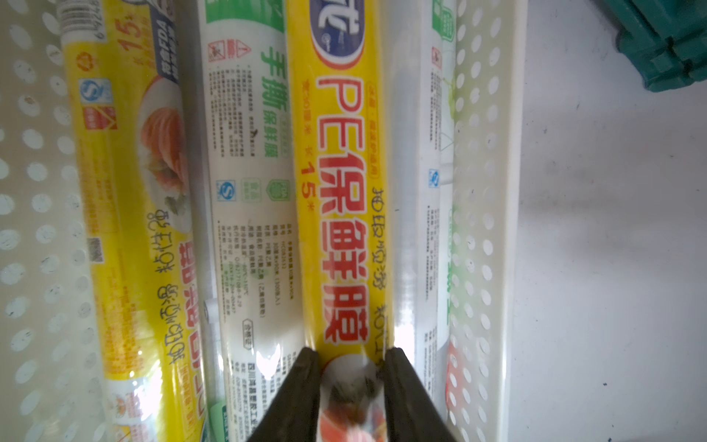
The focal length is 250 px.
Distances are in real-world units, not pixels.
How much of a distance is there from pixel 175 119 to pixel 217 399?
14.4 cm

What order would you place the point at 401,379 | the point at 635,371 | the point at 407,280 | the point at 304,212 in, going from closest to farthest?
1. the point at 401,379
2. the point at 304,212
3. the point at 407,280
4. the point at 635,371

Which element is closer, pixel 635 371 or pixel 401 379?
pixel 401 379

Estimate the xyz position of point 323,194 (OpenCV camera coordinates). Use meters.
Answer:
(-0.011, -0.009, 0.096)

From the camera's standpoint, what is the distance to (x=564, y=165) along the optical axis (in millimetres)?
228

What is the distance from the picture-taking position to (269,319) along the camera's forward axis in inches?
4.49

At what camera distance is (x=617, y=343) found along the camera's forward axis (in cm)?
25.7

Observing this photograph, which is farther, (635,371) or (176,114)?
(635,371)

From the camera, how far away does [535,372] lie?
245mm

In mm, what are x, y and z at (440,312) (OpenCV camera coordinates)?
(62, 61, 172)

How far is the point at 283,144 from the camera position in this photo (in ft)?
0.37

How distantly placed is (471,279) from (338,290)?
0.11 m

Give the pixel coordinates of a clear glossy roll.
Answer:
(402, 192)

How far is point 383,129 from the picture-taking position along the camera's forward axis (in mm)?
105

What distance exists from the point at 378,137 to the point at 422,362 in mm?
108

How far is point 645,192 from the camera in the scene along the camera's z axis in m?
0.24

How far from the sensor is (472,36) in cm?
15.4

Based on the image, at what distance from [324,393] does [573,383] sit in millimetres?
303

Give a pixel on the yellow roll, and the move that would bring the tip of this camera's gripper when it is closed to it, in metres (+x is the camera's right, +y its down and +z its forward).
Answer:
(341, 192), offset (-0.004, -0.060, 0.001)
